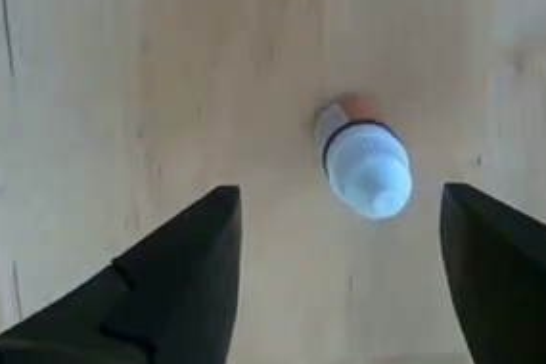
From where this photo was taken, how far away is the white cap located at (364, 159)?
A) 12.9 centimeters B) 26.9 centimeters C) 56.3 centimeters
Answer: A
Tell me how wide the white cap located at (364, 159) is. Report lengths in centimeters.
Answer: 1.8 centimeters
